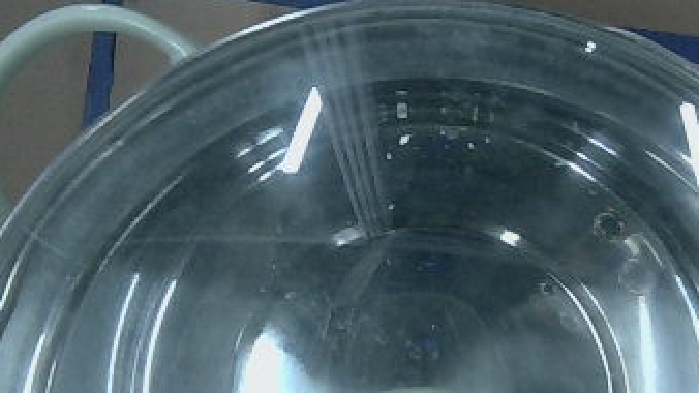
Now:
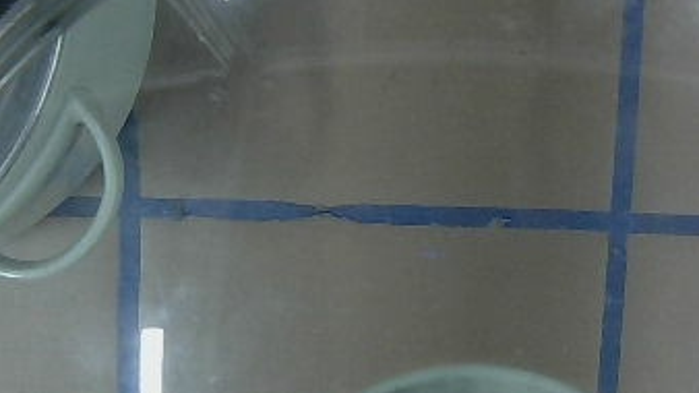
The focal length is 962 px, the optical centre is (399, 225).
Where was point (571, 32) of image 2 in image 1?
out of view
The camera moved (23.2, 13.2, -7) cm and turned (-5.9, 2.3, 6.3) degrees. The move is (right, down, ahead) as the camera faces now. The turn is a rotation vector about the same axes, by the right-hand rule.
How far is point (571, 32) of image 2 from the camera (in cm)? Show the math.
Match in image 1: out of view, so can't triangulate
Depth ≈ 43.8 cm
